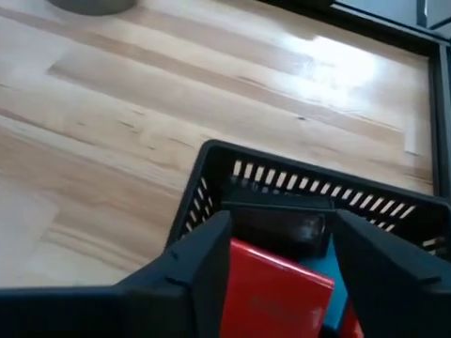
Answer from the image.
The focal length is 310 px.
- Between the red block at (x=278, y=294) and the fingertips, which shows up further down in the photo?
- the red block at (x=278, y=294)
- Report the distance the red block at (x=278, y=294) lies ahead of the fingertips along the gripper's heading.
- about 1.7 cm
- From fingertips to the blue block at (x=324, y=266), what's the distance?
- about 7.5 cm
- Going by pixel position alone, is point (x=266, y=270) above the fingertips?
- no
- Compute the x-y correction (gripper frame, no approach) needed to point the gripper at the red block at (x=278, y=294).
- 0.2 cm left, 5.0 cm down
